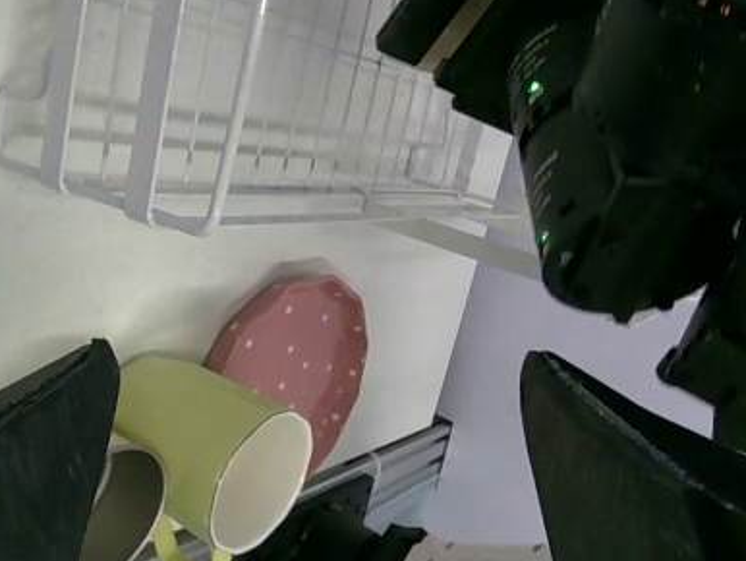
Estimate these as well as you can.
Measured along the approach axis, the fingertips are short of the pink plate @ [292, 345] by 9.6 inches.
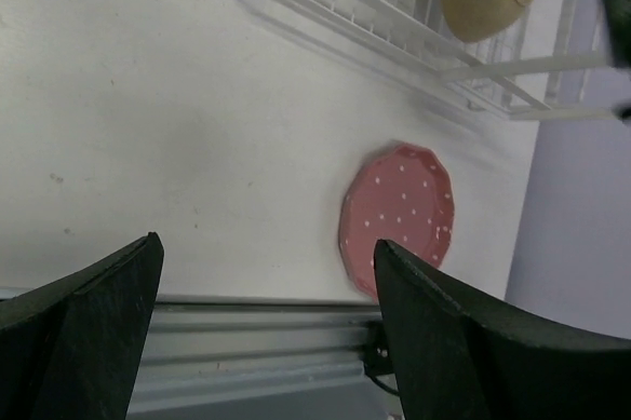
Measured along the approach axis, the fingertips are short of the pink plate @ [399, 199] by 9.7 inches.
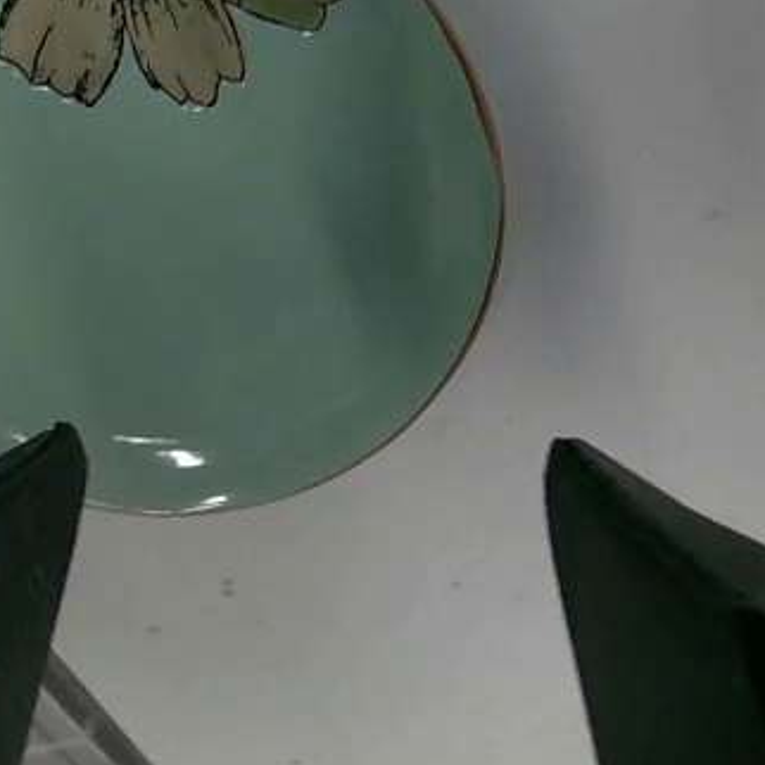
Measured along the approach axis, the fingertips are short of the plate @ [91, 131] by 4.3 inches.
